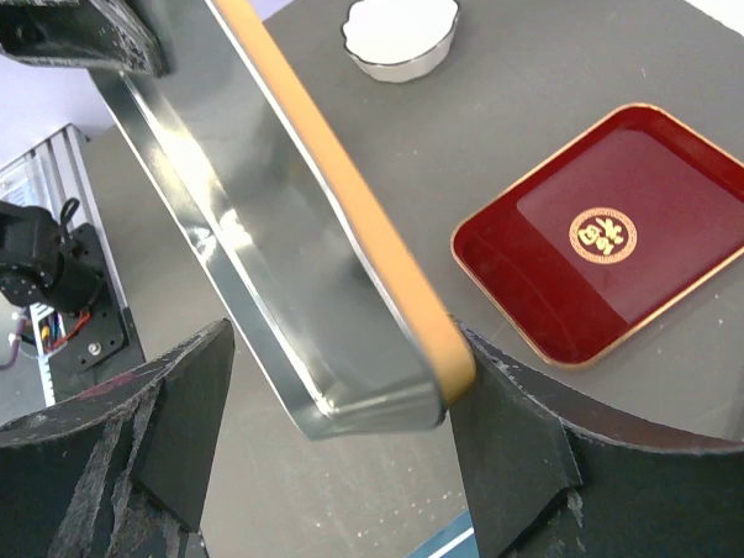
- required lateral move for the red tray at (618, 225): Right.
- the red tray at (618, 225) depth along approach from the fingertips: 0.228 meters.
